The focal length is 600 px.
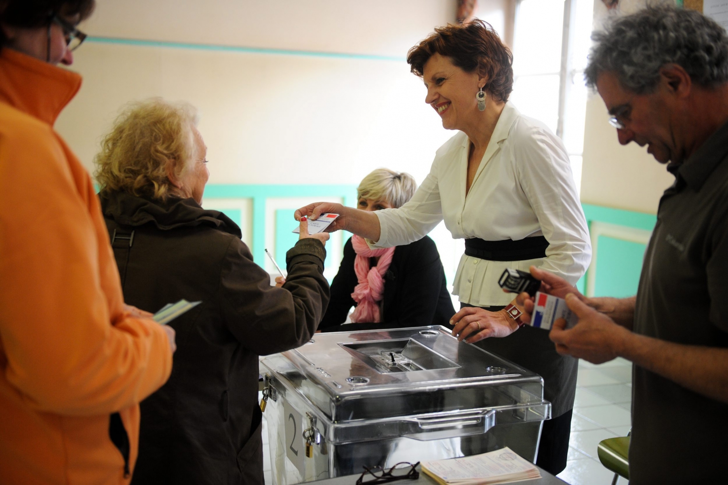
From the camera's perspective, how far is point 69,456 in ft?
3.03

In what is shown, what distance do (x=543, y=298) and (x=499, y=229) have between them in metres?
0.63

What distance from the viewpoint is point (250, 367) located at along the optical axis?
5.22 ft

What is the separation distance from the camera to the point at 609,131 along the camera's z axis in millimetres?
4227

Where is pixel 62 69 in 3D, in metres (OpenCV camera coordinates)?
(-0.44, -0.25, 0.88)

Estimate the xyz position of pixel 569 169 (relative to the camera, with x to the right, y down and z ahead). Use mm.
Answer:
(648, -229, 1902)

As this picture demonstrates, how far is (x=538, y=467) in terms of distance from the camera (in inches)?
52.8

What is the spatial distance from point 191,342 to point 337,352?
1.73ft

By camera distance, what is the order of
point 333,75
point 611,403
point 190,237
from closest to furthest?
point 190,237 → point 611,403 → point 333,75

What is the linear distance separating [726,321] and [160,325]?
37.0 inches

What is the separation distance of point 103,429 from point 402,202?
209 centimetres

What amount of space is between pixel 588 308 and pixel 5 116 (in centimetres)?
104

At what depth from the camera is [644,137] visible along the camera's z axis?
4.00 feet

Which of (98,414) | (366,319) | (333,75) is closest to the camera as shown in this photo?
(98,414)

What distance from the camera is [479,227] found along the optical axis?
1.94 m

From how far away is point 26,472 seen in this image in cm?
93

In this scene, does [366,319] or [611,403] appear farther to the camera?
[611,403]

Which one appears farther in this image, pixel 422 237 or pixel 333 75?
pixel 333 75

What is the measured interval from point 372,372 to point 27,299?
1.00m

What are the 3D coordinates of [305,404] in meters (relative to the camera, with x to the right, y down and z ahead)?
(-0.16, 0.43, 1.62)

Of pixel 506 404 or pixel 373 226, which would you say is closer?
pixel 506 404

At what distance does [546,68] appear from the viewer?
5.16m

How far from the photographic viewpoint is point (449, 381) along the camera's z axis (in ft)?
5.18
